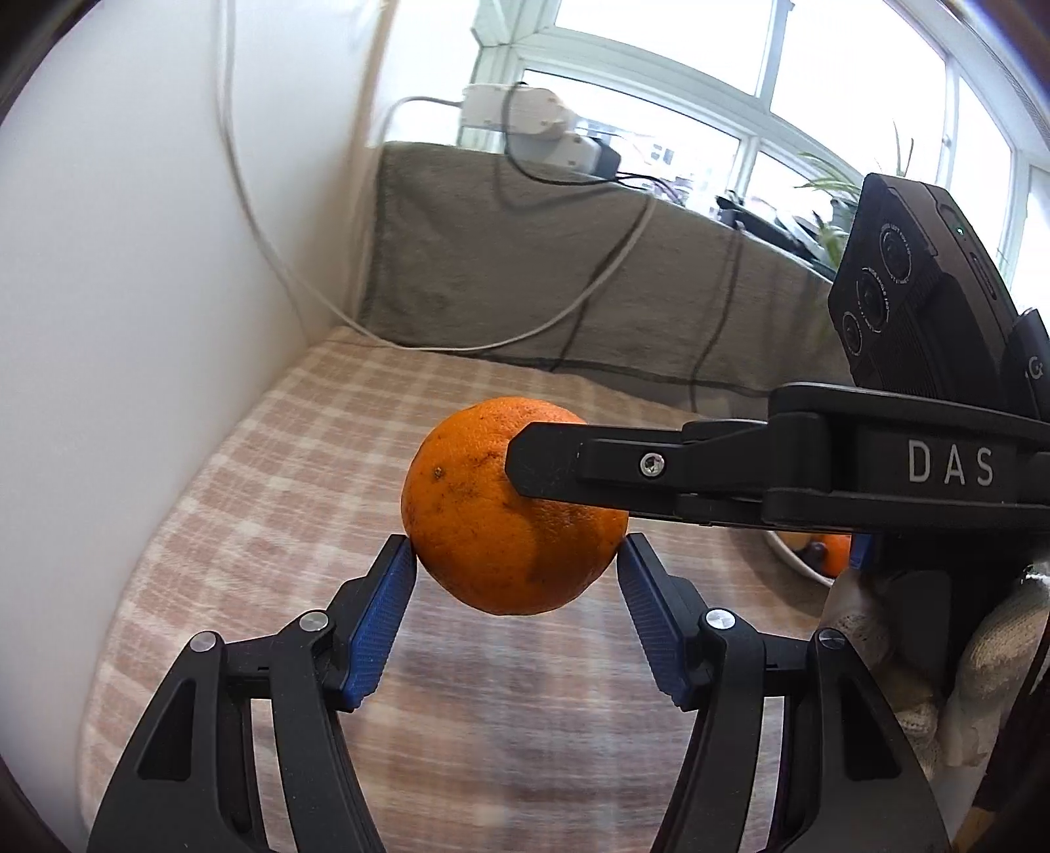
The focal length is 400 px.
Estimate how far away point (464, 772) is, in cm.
11.9
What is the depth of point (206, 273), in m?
0.170
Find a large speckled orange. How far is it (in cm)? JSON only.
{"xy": [504, 552], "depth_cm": 9.9}
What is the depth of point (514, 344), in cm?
40.2
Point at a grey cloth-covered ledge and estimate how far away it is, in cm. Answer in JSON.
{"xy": [479, 252], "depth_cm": 34.7}
